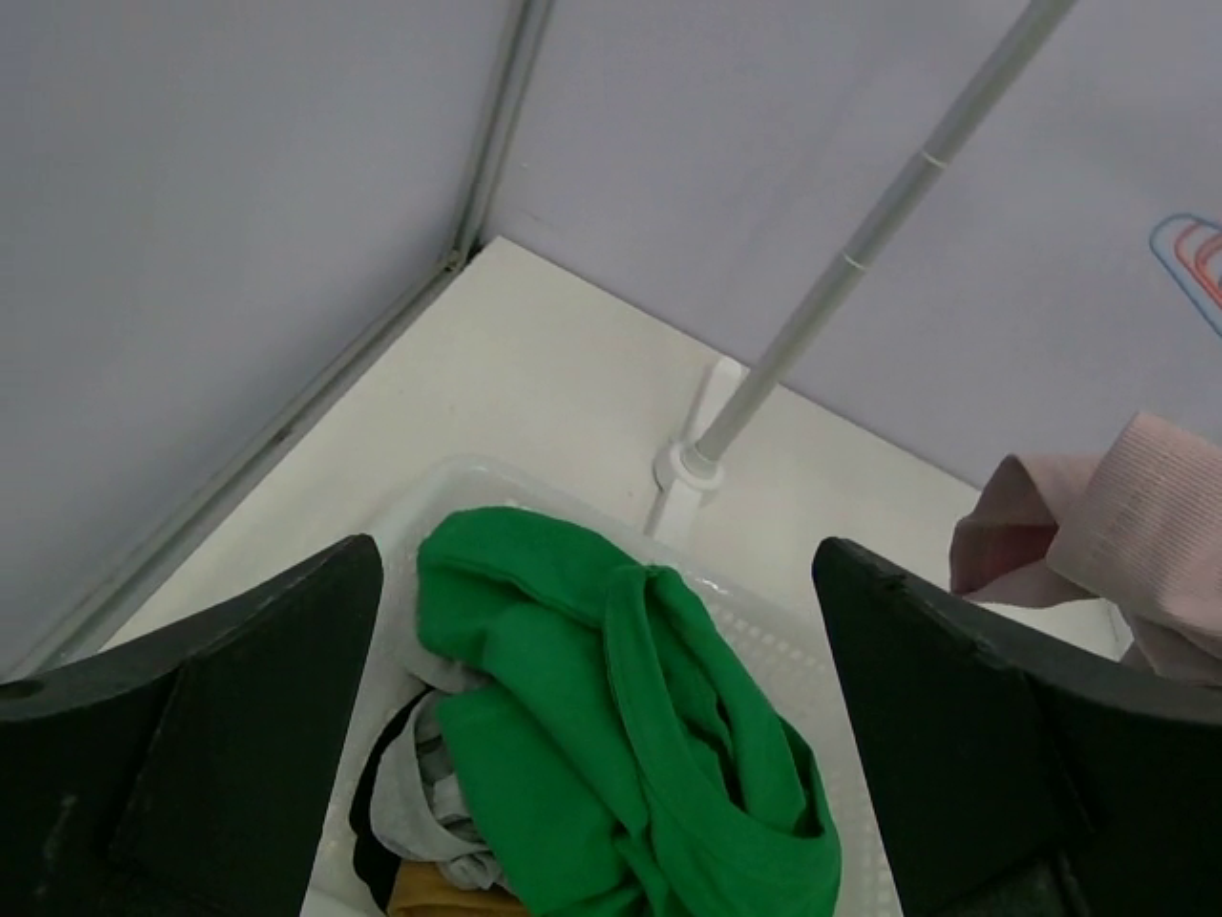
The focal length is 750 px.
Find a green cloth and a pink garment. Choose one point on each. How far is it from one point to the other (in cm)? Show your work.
Green cloth: at (634, 778), depth: about 32.9 cm
Pink garment: at (1121, 526), depth: about 28.2 cm
Gap in the image plane: about 21.8 cm
Depth gap = 32.9 - 28.2 = 4.7 cm
Distance = sqrt(gap in the image plane^2 + depth gap^2) = sqrt(21.8^2 + 4.7^2) = 22.3 cm
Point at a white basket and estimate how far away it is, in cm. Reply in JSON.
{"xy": [787, 654], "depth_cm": 48.3}
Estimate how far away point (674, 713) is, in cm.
32.8
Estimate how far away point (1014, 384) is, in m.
0.785
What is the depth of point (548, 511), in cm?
46.8
